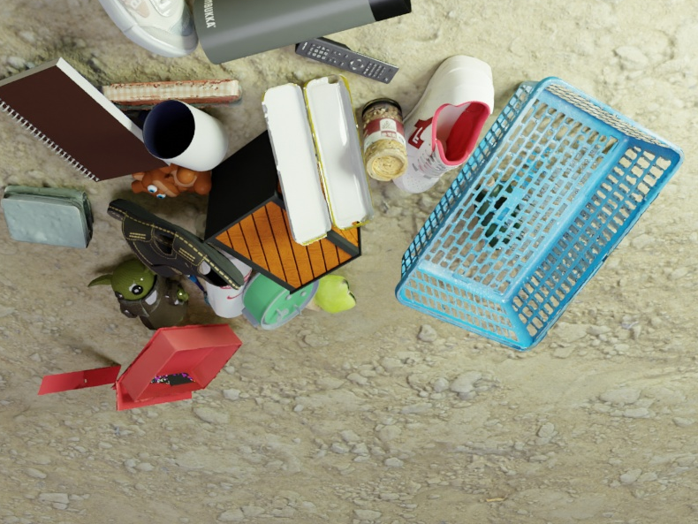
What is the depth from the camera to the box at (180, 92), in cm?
107.8
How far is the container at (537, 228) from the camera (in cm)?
112.3
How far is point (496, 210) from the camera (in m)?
1.181
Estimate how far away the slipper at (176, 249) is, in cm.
119.8
